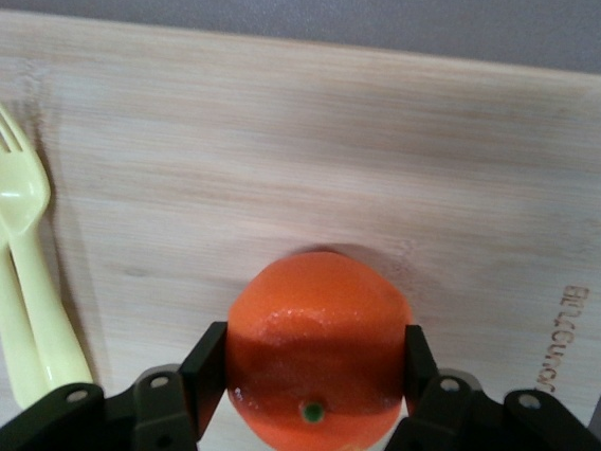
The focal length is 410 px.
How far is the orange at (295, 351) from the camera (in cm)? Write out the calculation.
Actual span ≈ 6.2 cm
Edges: (225, 351), (403, 351)
Apparent span = 403 - 225 = 178 px
Depth = focal length × actual span / apparent span = 410 × 6.2 / 178 = 14.3 cm
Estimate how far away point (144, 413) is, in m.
0.097
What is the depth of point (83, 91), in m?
0.163
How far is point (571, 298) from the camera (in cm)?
17.5
